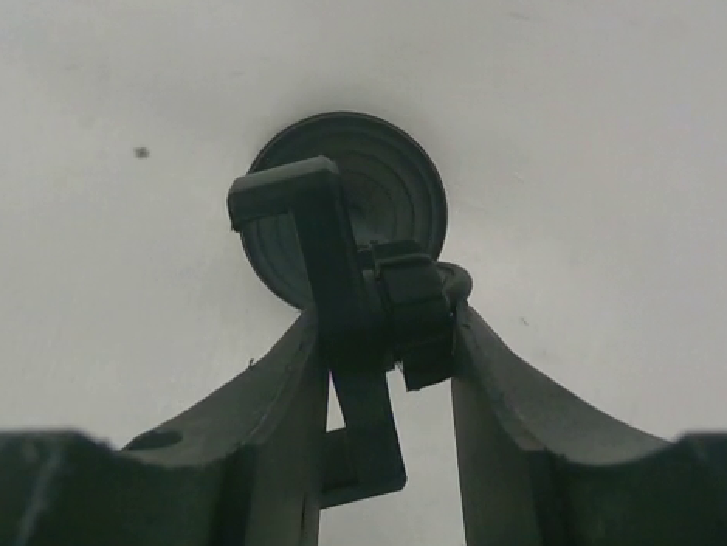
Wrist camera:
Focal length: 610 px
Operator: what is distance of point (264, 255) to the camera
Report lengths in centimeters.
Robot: 31.7 centimeters.
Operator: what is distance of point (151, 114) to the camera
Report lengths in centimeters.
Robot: 32.5 centimeters.
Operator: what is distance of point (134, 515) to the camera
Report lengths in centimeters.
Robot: 4.8 centimeters.
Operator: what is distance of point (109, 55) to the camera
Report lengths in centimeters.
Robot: 32.0 centimeters.
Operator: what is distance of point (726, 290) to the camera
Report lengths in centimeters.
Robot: 35.6 centimeters.
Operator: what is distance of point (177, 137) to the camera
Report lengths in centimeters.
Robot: 32.7 centimeters.
